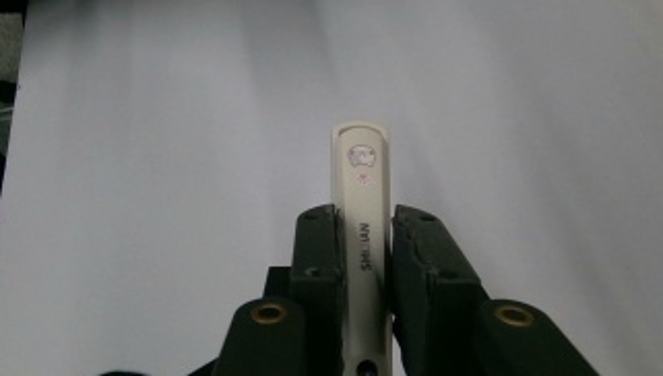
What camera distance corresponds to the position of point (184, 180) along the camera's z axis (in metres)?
0.21

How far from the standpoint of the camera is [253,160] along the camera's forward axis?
0.688 ft

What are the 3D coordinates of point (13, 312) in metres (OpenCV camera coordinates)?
(-0.136, 0.053, 0.185)

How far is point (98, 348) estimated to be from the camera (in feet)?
0.57

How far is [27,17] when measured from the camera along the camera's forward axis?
28.0 cm

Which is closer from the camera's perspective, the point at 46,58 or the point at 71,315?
the point at 71,315

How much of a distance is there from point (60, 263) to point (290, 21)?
0.17m

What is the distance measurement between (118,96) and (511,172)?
20.0 cm

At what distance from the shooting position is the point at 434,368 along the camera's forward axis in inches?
2.83

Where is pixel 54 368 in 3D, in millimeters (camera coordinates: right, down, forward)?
(-110, 72, 172)

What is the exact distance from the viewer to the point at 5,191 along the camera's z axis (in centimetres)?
21.7

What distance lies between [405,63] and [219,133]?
99mm

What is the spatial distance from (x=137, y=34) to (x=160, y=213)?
123mm

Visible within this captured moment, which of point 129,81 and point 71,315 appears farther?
point 129,81

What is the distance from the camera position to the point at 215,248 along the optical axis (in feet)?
0.62

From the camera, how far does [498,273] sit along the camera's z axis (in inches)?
6.77

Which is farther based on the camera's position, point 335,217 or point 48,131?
point 48,131

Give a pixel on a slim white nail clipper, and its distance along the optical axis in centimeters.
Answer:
(360, 261), 9.2 centimeters
